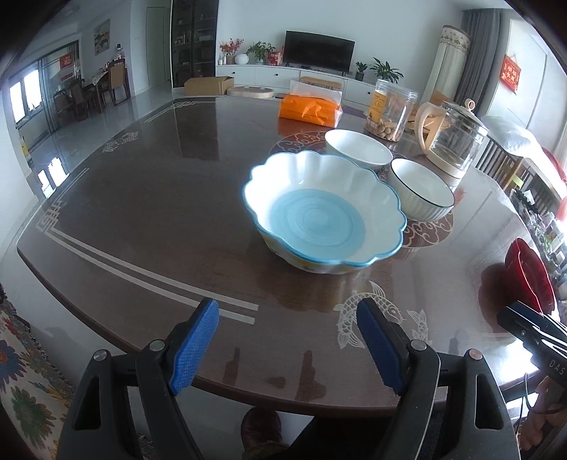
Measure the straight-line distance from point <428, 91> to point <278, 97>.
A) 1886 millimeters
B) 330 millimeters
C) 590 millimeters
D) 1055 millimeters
A
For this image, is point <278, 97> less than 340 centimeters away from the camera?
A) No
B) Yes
B
